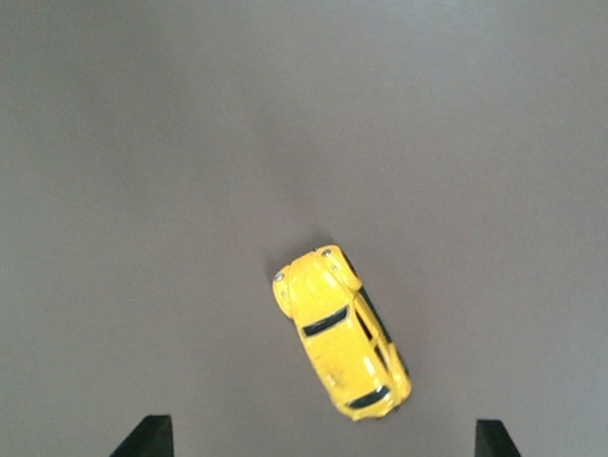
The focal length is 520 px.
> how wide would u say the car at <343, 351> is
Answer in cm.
4.5 centimetres
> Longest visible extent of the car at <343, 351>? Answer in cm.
10.2 centimetres
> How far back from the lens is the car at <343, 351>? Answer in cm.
27.4 centimetres
